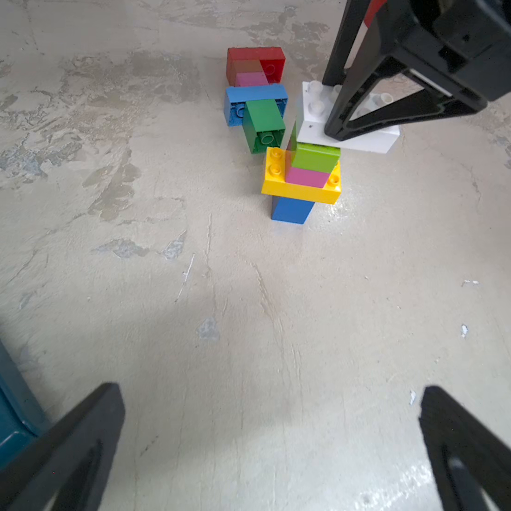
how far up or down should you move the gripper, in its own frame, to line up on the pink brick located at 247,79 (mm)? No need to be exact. Looks like 66 millimetres up.
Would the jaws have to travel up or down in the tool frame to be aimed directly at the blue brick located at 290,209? Move down.
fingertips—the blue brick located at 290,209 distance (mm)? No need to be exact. Estimated at 191 millimetres.
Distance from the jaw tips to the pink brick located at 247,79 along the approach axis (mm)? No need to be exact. The pink brick located at 247,79 is 292 millimetres ahead.
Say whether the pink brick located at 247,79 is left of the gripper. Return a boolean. true
